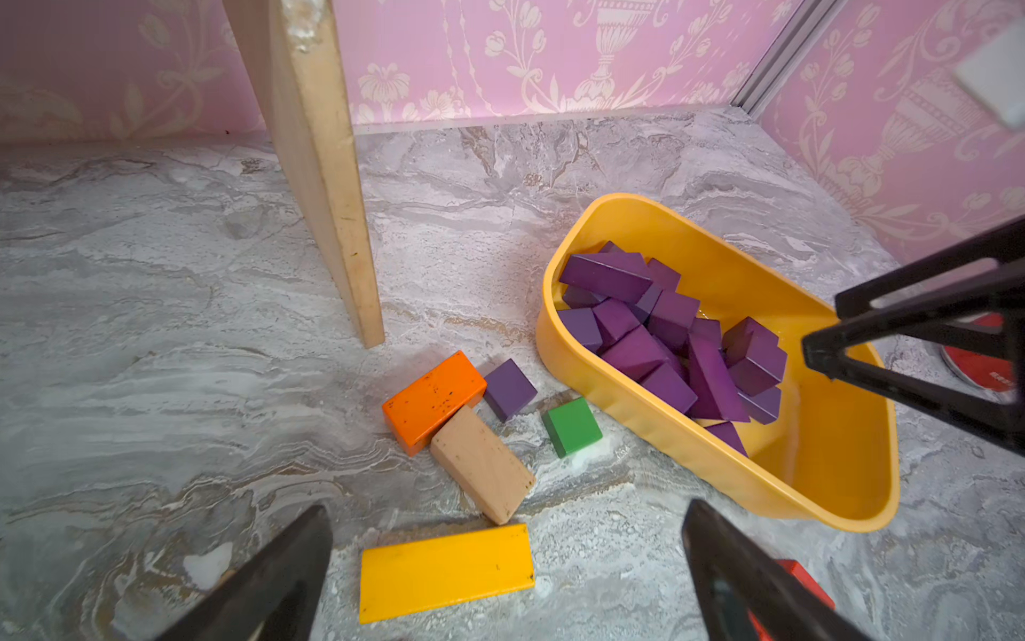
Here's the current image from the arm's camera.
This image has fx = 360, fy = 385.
1. From this vantage point, how far off is the purple cube near (509, 389) in mm?
In camera coordinates, the purple cube near (509, 389) has a depth of 248 millimetres.
2. How long is it, the yellow block near (447, 571) in mm?
The overall length of the yellow block near (447, 571) works out to 89 millimetres.
3. What distance separates the bin near (833, 472) from the camera in mm?
The bin near (833, 472) lies at roughly 246 millimetres from the camera.
4. Report the depth value at the yellow block near (447, 571). In mm, please.
Relative to the camera, the yellow block near (447, 571) sits at a depth of 190 millimetres.
